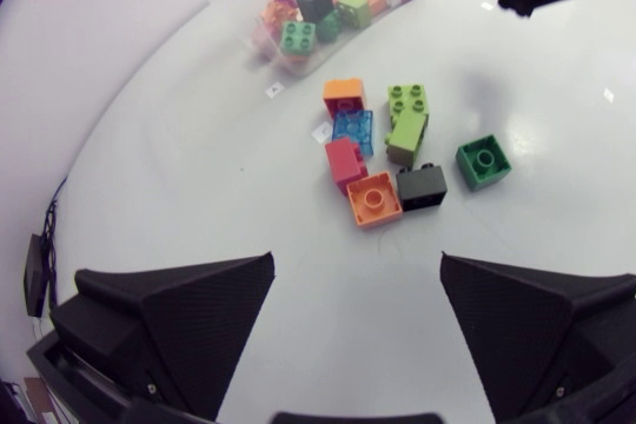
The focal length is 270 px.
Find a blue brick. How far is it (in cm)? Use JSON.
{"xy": [352, 123], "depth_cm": 20.8}
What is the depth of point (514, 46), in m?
0.232
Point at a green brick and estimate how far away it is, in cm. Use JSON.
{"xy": [298, 31], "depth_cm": 20.3}
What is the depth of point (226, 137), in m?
0.252
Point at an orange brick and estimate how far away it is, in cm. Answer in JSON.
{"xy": [342, 90], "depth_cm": 20.5}
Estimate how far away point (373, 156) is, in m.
0.217
